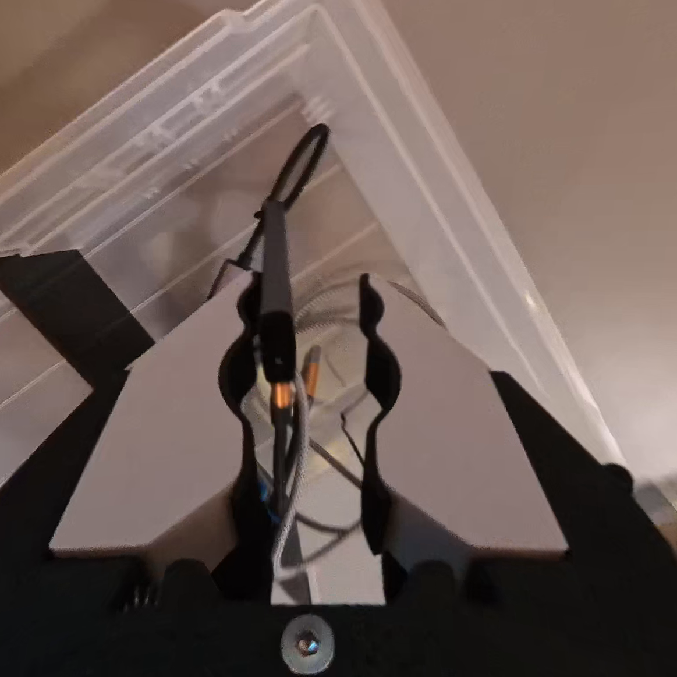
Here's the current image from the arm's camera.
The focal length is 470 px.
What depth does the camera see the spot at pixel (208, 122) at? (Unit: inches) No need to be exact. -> 7 in
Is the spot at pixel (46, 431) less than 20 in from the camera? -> yes
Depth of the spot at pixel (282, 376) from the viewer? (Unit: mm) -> 119 mm
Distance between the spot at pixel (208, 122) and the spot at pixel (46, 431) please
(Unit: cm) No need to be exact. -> 19 cm
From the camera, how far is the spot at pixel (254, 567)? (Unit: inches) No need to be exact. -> 6 in
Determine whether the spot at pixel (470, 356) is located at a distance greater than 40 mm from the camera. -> yes
